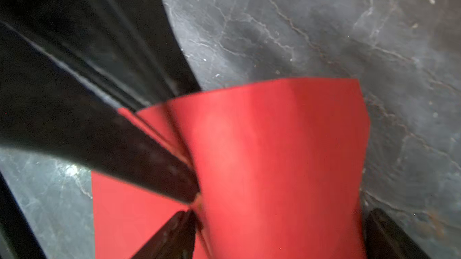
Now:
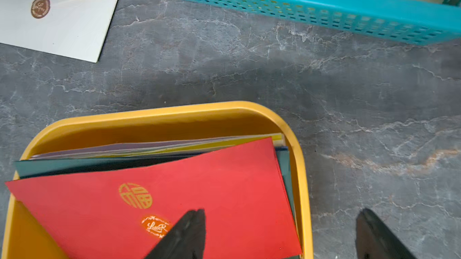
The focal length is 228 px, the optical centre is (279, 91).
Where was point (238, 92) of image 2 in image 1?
out of view
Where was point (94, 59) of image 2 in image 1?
out of view
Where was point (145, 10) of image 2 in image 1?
out of view
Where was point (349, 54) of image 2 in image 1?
out of view
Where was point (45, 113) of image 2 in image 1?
out of view
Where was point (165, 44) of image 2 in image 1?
out of view
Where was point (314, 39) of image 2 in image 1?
out of view
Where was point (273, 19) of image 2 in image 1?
out of view
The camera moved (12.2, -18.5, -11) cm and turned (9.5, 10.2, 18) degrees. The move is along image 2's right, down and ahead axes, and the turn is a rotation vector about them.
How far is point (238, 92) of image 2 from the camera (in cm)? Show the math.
Match in image 1: out of view, so can't triangulate
Depth by eye ≈ 24.5 cm
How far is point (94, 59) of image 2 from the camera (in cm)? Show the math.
Match in image 1: out of view, so can't triangulate
Depth by eye ≈ 27.8 cm
